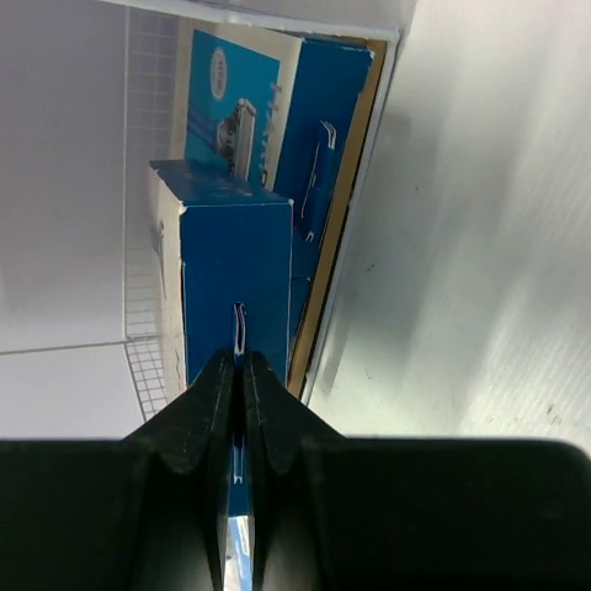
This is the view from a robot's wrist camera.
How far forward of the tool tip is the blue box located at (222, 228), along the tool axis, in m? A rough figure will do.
0.02m along the approach axis.

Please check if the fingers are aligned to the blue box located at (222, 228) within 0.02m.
No.

